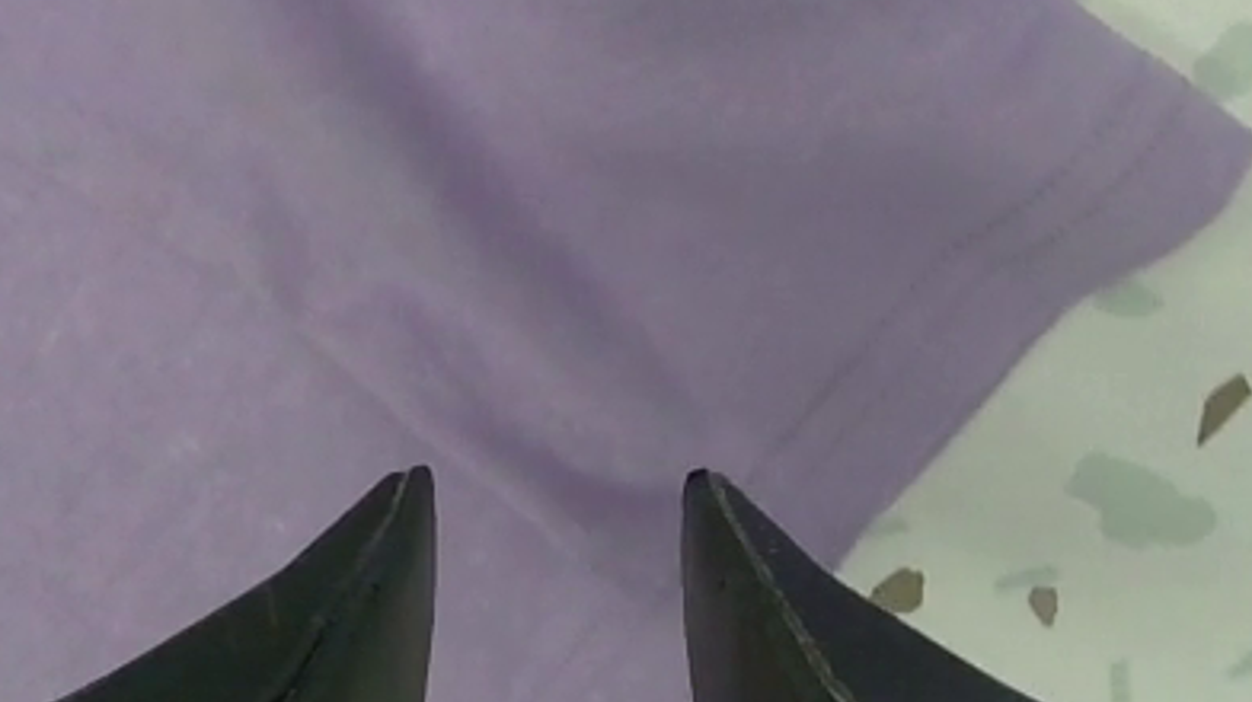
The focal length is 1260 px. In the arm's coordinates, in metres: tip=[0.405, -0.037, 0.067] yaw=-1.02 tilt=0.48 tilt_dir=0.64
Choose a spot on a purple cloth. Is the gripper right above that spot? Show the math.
Purple cloth: at (167, 52)
Going straight down, the gripper lands at: (573, 327)
Error right in the picture ≈ -0.060 m
Error up in the picture ≈ 0.043 m
Picture right, in the arm's axes = (cos(yaw), sin(yaw)) = (cos(-1.02), sin(-1.02)) = (0.523, -0.852)
Picture up, in the arm's axes = (-sin(yaw), cos(yaw)) = (0.852, 0.523)
Move = error right × picture right + error up × picture up = -0.060 × (0.523, -0.852) + 0.043 × (0.852, 0.523) = (0.005, 0.074) m
Target = tip + move = (0.405, -0.037) + (0.005, 0.074) = (0.410, 0.037) m
Distance to move = √(0.005² + 0.074²) = 0.074 m
Lined up (within 0.02 m)? 0.074 ≥ 0.02, so no
